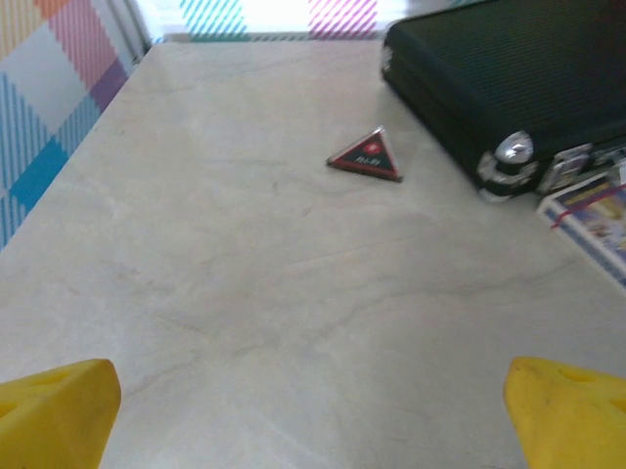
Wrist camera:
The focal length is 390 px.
Operator: Is the dark red triangular badge left or right of the gripper, and by how much (m)? A rough figure will do. Tell me briefly.
Robot: 0.05 metres right, roughly.
Operator: Compute the distance along the gripper's forward axis from the finger tips to the dark red triangular badge. Give it in m. A rough figure will do. Tell me briefly.
Robot: Approx. 0.27 metres.
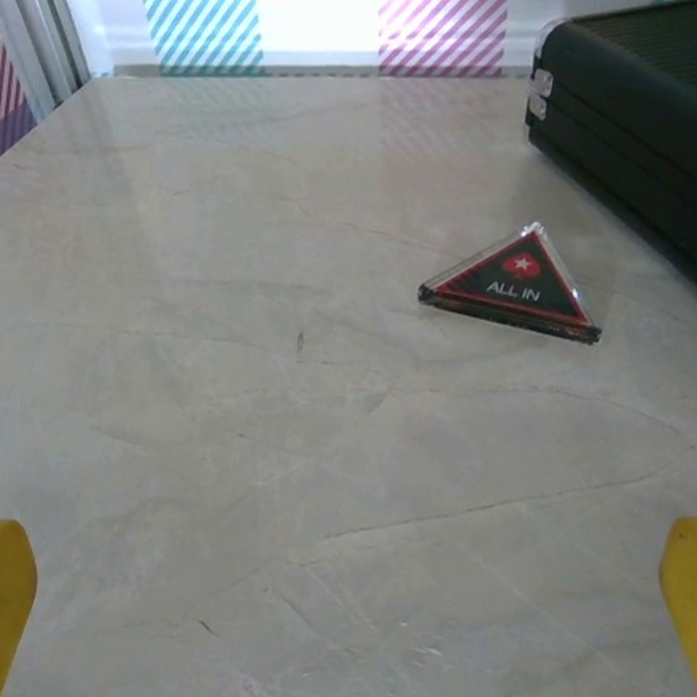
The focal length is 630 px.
Operator: Is the dark red triangular badge left or right of the gripper, and by how much (m)? A rough figure will do. Tell me briefly.
Robot: 0.07 metres right, roughly.
Operator: Compute the distance along the gripper's forward axis from the finger tips to the dark red triangular badge. Give it in m. A rough figure will do. Tell me briefly.
Robot: Approx. 0.16 metres.
